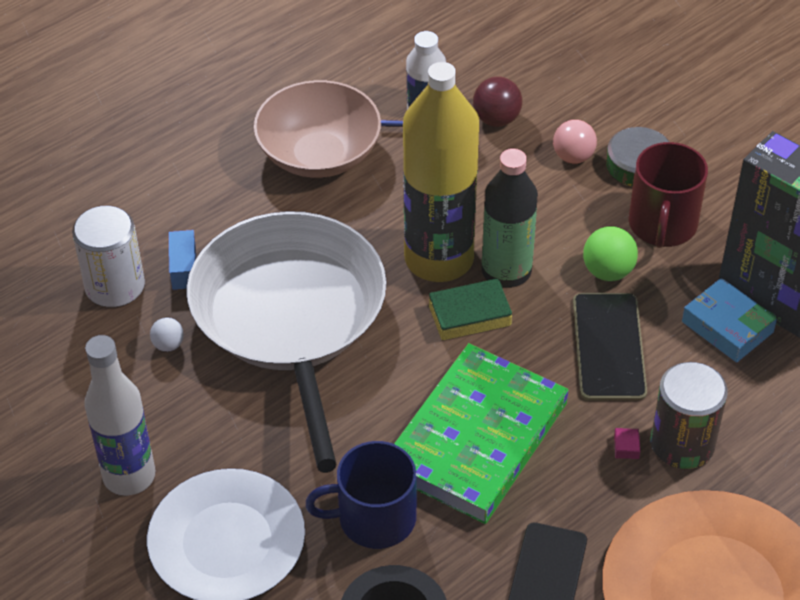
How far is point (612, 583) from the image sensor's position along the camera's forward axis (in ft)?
6.04

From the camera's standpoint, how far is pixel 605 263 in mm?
2088

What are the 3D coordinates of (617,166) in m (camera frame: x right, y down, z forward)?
(0.282, -0.173, 2.221)

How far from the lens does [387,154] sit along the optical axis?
7.477ft

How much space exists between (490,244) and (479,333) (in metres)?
0.11

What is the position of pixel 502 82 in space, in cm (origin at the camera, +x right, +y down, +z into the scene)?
(13.6, -28.8, 227.0)

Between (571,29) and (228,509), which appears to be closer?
(228,509)

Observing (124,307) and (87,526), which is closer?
(87,526)

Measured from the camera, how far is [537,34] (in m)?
2.43

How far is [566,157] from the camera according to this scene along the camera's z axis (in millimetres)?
2238

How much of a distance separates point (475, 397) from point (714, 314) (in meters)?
0.32

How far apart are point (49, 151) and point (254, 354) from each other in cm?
45.6

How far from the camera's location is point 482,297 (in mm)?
2084

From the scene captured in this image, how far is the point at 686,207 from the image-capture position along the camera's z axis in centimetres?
211.8

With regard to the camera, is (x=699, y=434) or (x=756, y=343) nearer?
(x=699, y=434)

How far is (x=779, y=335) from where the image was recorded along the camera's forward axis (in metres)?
2.08

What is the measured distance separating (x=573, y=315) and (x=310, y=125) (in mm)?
467
